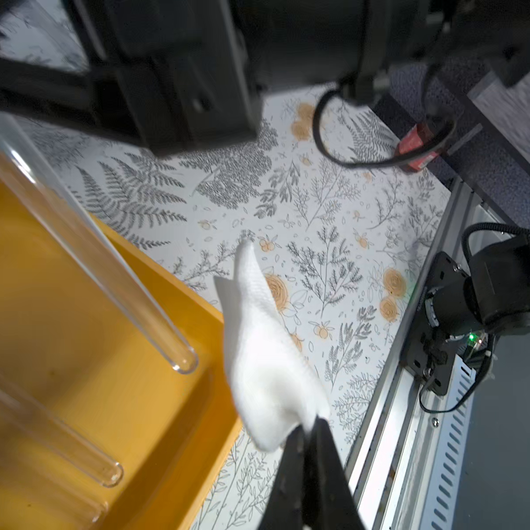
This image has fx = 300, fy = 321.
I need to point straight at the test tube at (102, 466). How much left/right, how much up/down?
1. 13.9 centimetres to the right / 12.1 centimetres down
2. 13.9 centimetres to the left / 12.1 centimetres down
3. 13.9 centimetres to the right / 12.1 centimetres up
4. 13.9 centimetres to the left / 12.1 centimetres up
2

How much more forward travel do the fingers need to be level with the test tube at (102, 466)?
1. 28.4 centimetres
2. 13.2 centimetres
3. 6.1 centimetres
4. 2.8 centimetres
3

